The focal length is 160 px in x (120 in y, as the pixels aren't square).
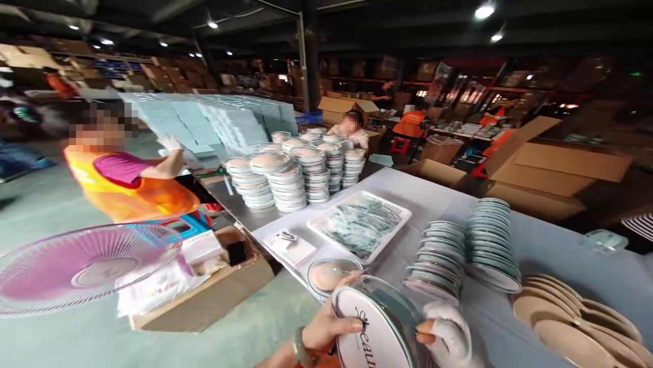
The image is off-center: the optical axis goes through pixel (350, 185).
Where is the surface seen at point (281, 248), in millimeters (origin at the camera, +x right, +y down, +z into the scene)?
(-263, 318, 616)

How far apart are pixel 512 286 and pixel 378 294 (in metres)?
0.669

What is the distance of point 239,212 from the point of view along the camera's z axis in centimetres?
85.4

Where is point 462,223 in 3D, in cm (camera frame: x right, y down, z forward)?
(58.2, 26.4, 84.5)

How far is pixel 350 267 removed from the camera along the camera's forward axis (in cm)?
52.0

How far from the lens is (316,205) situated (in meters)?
0.893

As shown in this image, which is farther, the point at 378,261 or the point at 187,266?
the point at 187,266

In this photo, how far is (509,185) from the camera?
1577 mm

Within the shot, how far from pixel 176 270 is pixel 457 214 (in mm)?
1432

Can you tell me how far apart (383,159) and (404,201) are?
878mm

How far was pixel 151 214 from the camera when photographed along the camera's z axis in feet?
3.586

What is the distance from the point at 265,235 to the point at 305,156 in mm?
494

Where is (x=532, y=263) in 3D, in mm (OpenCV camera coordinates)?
(753, 428, 668)

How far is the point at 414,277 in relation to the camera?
1.740ft

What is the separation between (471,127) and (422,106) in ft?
3.889

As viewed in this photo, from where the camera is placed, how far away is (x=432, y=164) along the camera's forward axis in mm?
2092

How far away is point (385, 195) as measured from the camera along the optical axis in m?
1.009

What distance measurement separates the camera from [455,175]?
1953 millimetres

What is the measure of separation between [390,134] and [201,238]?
3.825 meters
